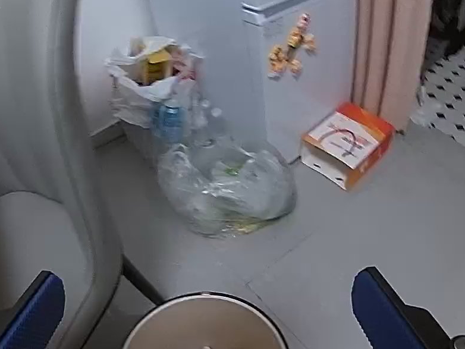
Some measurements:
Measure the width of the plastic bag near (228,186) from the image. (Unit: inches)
13.8 inches

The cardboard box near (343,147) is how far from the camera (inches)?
43.1 inches

